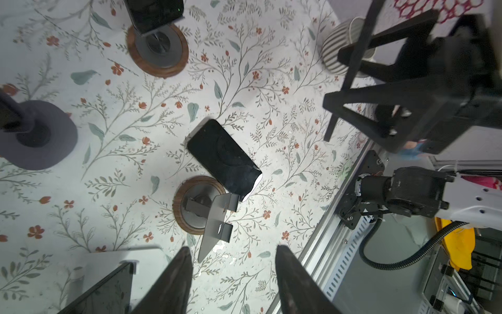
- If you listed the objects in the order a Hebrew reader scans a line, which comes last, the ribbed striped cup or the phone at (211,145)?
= the phone
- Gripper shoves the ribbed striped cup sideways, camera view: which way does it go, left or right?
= right
